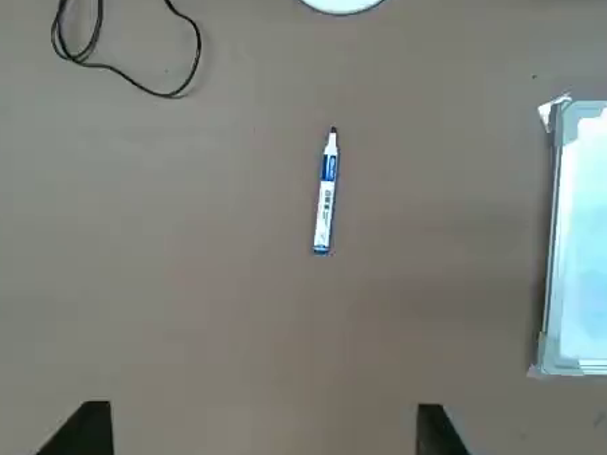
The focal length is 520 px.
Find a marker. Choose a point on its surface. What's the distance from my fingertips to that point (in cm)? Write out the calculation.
Where the fingertips would meet: pixel (267, 411), depth ≈ 15.6 cm
Marker: pixel (324, 195), depth ≈ 56.2 cm
Ahead = object depth - fingertip depth = 56.2 - 15.6 = 40.6 cm
Right of the fingertips ≈ 4.0 cm
Down from the fingertips ≈ -10.1 cm
Total distance = sqrt(ahead^2 + right^2 + down^2) = sqrt(40.6^2 + 4.0^2 + (-10.1)^2) = 42.0 cm
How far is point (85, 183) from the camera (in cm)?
58.3
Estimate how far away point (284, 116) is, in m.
0.56
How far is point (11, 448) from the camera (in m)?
0.63
